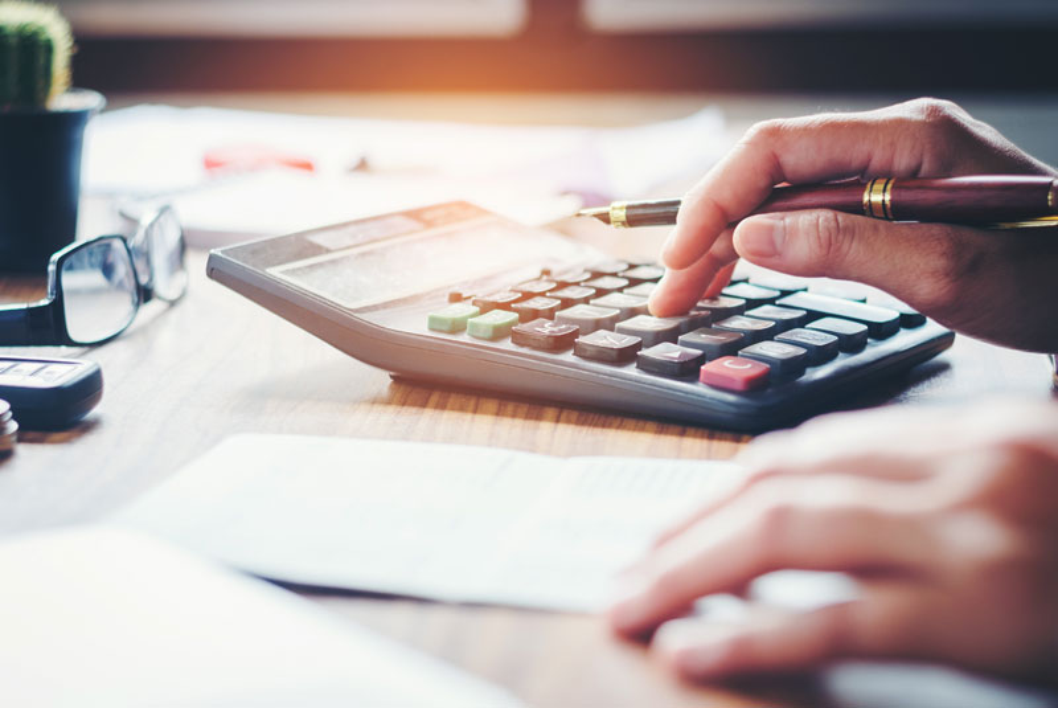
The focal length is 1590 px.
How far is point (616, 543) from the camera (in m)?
0.327
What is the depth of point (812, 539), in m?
0.294
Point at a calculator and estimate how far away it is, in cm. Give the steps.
Position in the image: (577, 319)
Edges: (206, 266), (947, 346)
Size in the image = √((947 - 206)² + (346 - 266)²) = 745 px
True size ≈ 19.9 cm
Depth = focal length × true size / size in the image = 1590 × 19.9 / 745 = 42.5 cm
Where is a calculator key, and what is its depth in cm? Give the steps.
Position in the image: (848, 311)
Edges: (780, 299), (899, 324)
Size in the image = √((899 - 780)² + (324 - 299)²) = 122 px
True size ≈ 3.3 cm
Depth = focal length × true size / size in the image = 1590 × 3.3 / 122 = 43.0 cm
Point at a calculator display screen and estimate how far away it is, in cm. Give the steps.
Position in the image: (415, 262)
Edges: (270, 273), (561, 241)
Size in the image = √((561 - 270)² + (273 - 241)²) = 293 px
True size ≈ 8.6 cm
Depth = focal length × true size / size in the image = 1590 × 8.6 / 293 = 46.7 cm
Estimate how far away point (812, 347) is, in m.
0.401
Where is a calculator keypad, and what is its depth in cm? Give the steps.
Position in the image: (681, 344)
Edges: (431, 312), (919, 324)
Size in the image = √((919 - 431)² + (324 - 312)²) = 488 px
True size ≈ 12.8 cm
Depth = focal length × true size / size in the image = 1590 × 12.8 / 488 = 41.7 cm
